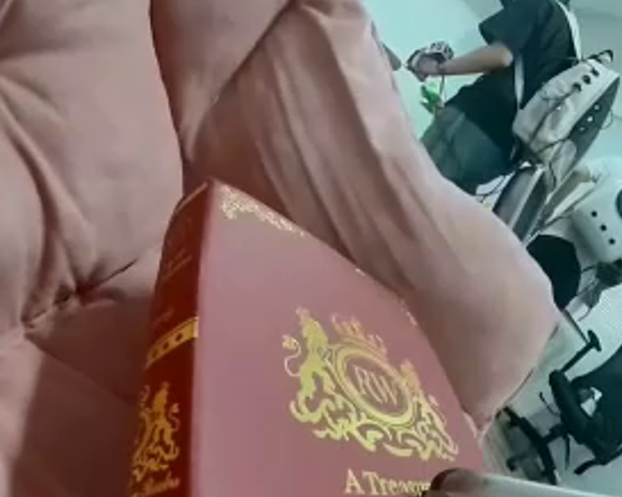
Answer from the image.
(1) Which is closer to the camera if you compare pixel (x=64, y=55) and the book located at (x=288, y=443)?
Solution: The book located at (x=288, y=443)
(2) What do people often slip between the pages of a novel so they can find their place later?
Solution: People often use a bookmark to keep their place.
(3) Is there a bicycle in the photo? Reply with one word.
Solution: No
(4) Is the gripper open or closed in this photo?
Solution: It's not possible to tell, because only a small dark-tipped part at the bottom edge is in view.
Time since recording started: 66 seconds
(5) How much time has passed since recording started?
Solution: 66 seconds
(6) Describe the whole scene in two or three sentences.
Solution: A red book with a gold crest and the letters RW on its cover rests against pink, tufted upholstered seating. In the background, tilted in the view, a person in a dark top stands near white equipment with black cables. A black office chair is at the lower right.
